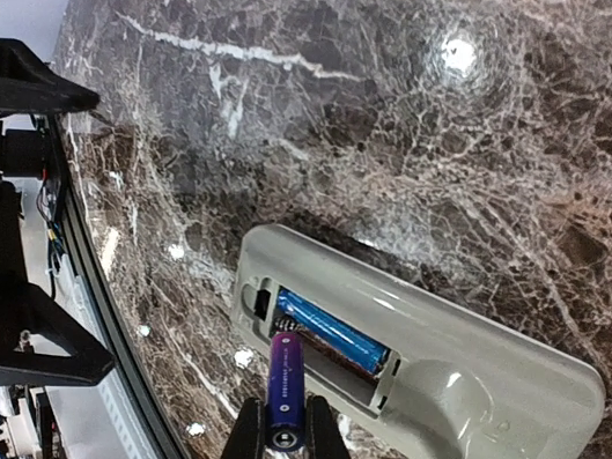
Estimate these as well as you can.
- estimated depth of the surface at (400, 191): 12.3 centimeters
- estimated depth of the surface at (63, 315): 13.6 centimeters
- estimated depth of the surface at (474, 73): 10.3 centimeters
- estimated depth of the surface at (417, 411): 9.7 centimeters
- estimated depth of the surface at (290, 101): 15.2 centimeters
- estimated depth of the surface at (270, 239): 13.6 centimeters
